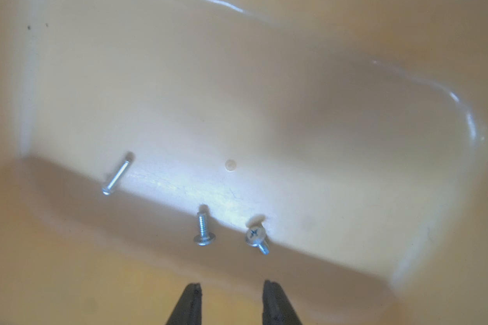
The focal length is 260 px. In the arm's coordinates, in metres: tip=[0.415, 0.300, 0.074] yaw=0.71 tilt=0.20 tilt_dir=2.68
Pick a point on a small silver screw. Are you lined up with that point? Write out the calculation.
Small silver screw: at (205, 237)
Spot straight below the gripper: (241, 214)
Error right in the picture ≈ -0.020 m
Error up in the picture ≈ -0.014 m
Picture right, in the arm's axes = (cos(yaw), sin(yaw)) = (cos(0.71), sin(0.71)) = (0.758, 0.652)
Picture up, in the arm's axes = (-sin(yaw), cos(yaw)) = (-0.652, 0.758)
Move = error right × picture right + error up × picture up = -0.020 × (0.758, 0.652) + (-0.014) × (-0.652, 0.758) = (-0.006, -0.024) m
Goal = tip + move = (0.415, 0.300) + (-0.006, -0.024) = (0.409, 0.276) m
Distance to move = √((-0.006)² + (-0.024)²) = 0.025 m
Lined up (within 0.02 m)? 0.025 ≥ 0.02, so no
